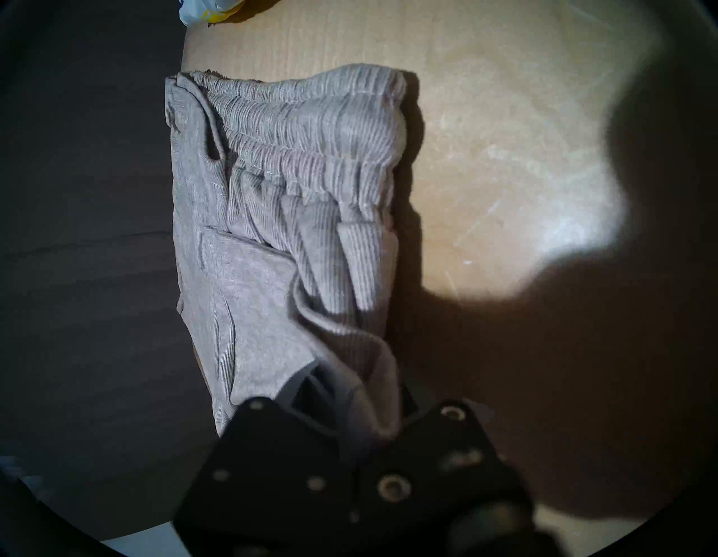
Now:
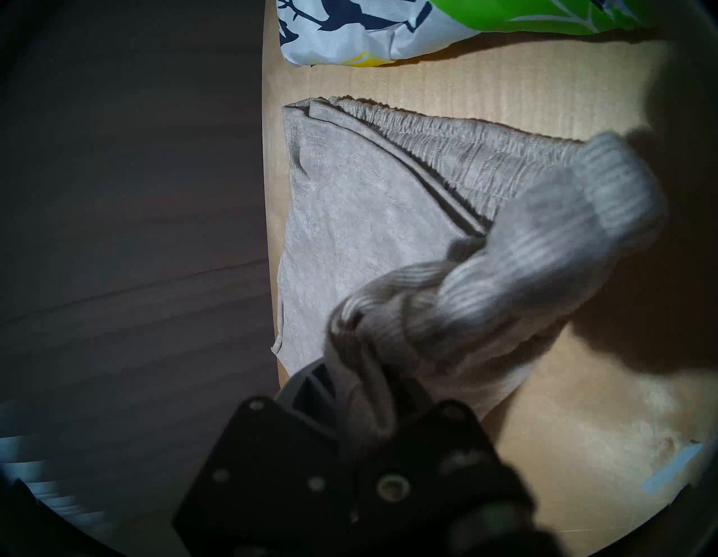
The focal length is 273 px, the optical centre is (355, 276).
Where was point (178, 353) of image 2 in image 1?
[106, 317]
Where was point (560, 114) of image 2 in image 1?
[319, 36]
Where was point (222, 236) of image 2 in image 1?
[158, 199]
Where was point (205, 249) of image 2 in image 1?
[139, 211]
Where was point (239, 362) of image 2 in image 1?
[169, 334]
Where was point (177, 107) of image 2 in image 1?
[128, 67]
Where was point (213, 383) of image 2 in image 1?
[142, 353]
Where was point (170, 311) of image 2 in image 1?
[100, 273]
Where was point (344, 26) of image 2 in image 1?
out of view
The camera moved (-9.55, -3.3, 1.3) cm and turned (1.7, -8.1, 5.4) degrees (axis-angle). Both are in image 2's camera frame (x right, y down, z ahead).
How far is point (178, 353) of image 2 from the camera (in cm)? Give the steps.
In image 1: (106, 317)
Lens distortion: too large to triangulate
Depth by eye ≈ 101.0 cm
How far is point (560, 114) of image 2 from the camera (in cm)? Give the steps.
In image 1: (319, 36)
Lens distortion: too large to triangulate
Depth by eye ≈ 9.7 cm
